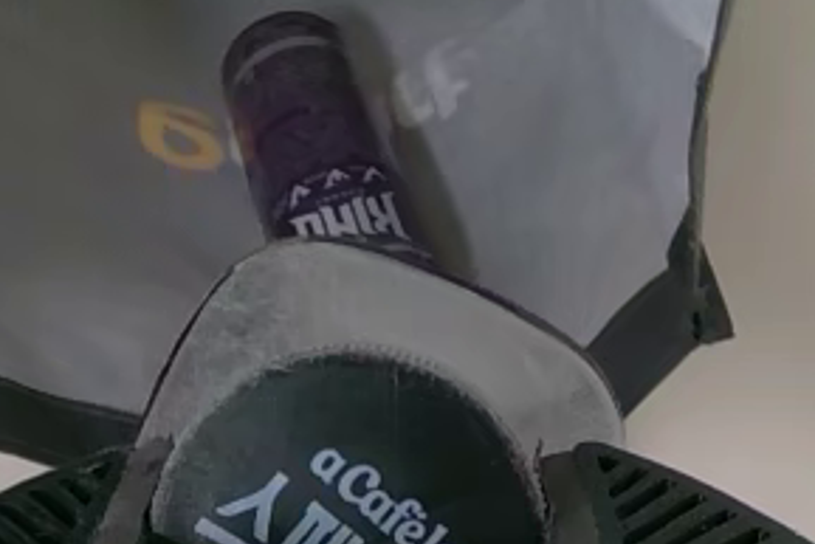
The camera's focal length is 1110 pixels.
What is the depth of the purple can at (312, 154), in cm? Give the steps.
Physical size ~ 5.0 cm
Opposite edges: (248, 179), (377, 129)
Size in pixels = sqrt((377 - 248)**2 + (179 - 129)**2) = 138 px
Distance = focal length * physical size / size in pixels = 1110 * 5.0 / 138 = 40.2 cm
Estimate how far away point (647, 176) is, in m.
0.32
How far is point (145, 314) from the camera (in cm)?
35.7
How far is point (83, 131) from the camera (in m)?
0.42
